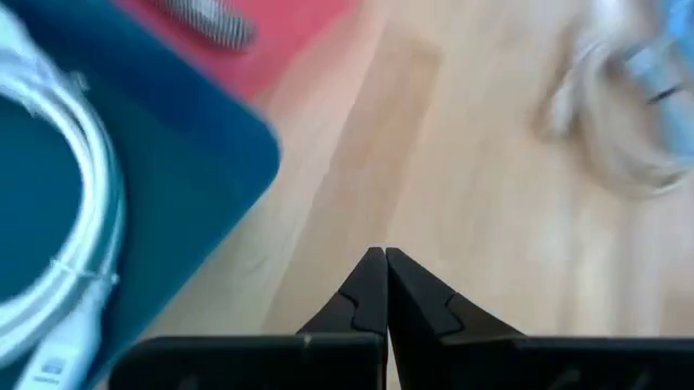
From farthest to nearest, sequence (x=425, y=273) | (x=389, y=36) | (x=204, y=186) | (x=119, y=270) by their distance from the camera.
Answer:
(x=389, y=36) > (x=204, y=186) > (x=119, y=270) > (x=425, y=273)

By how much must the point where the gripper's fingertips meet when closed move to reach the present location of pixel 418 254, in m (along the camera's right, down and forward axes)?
(0.033, 0.016, 0.112)

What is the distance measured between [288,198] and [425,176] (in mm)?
95

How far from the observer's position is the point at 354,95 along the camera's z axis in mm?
238

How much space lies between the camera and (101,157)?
157mm

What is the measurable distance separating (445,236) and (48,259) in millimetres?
212

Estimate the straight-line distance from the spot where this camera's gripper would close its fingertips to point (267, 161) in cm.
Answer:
8.7

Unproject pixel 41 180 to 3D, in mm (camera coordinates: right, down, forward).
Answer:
(-145, -8, 163)

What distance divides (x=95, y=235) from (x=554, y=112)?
13.32 inches

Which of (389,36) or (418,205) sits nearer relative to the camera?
(418,205)

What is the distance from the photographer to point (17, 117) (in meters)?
0.167

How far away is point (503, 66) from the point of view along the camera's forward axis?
29.7 cm

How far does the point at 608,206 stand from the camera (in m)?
0.295

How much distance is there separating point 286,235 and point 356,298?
0.130m

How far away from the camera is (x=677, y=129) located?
35.3cm

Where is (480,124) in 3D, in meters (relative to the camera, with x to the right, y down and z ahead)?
(0.101, -0.057, 0.270)

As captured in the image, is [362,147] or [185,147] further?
[362,147]

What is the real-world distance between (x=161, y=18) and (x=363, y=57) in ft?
0.422

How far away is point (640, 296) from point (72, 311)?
37.5 centimetres

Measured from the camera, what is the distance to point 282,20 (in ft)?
0.761

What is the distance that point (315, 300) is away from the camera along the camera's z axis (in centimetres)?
19.3

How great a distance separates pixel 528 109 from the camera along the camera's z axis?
0.961 feet

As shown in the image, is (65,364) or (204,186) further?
(204,186)

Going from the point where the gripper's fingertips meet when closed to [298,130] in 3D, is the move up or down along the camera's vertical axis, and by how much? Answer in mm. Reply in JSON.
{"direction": "up", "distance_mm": 61}

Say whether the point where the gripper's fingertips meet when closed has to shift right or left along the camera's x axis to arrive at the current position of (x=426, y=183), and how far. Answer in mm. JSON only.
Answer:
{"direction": "right", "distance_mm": 42}

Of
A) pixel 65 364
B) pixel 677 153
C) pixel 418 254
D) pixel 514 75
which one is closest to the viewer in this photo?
pixel 65 364

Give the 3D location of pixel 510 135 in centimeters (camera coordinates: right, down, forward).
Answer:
(12.7, -4.9, 27.7)
